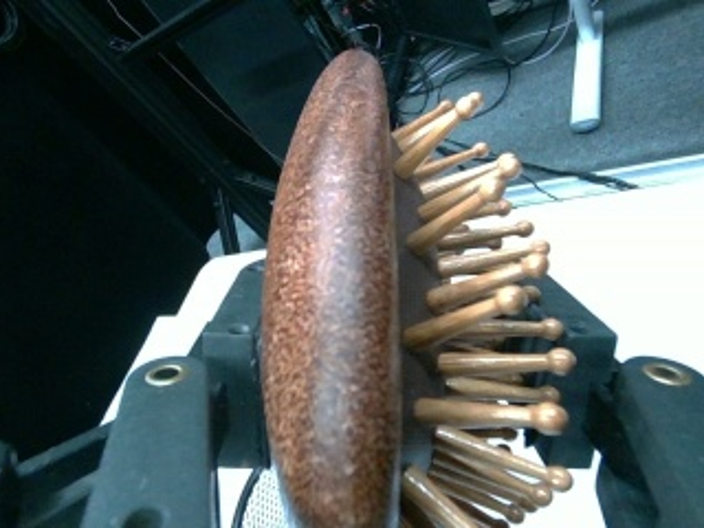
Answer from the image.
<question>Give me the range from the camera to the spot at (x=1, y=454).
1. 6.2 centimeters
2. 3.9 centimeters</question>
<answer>1. 6.2 centimeters</answer>
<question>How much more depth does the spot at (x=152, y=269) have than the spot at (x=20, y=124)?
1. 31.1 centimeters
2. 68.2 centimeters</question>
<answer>1. 31.1 centimeters</answer>
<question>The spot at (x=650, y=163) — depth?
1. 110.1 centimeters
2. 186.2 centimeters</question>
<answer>1. 110.1 centimeters</answer>
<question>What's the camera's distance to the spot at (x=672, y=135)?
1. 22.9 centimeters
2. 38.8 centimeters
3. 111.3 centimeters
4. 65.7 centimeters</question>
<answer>3. 111.3 centimeters</answer>
